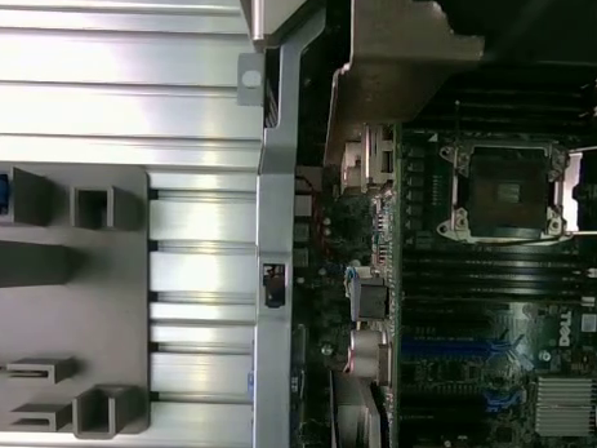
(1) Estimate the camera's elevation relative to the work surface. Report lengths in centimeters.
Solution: 39.4
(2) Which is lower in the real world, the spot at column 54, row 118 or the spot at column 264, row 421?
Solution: spot at column 54, row 118
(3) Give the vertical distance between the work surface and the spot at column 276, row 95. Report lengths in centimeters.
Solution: 15.0
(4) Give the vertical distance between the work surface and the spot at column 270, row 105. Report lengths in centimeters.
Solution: 15.0
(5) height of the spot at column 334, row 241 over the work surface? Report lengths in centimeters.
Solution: 1.7
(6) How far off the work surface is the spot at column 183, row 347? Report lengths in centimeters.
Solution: 0.0
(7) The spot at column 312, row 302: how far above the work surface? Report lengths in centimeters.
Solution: 1.6
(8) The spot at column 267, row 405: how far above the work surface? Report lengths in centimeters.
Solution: 16.6
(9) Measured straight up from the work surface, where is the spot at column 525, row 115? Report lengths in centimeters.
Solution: 1.6
